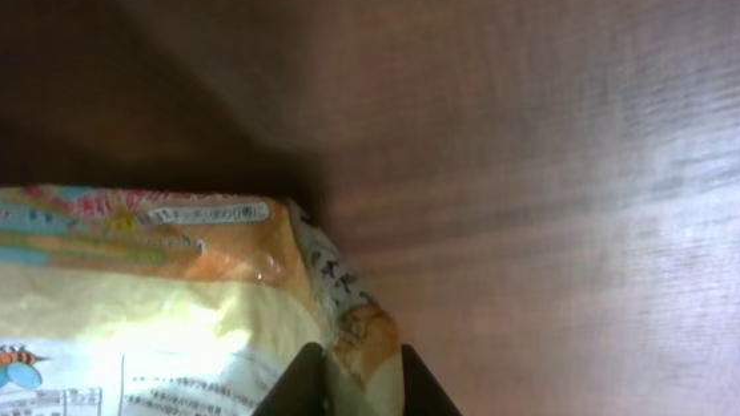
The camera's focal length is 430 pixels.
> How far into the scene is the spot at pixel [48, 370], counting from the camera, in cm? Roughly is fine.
About 11 cm
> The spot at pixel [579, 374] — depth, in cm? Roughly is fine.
About 15 cm
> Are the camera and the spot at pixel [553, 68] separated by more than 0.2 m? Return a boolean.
False
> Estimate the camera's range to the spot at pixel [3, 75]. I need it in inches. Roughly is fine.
About 5 in
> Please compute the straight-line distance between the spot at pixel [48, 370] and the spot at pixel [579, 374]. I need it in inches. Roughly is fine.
About 6 in
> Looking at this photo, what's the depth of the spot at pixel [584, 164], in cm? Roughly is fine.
About 11 cm
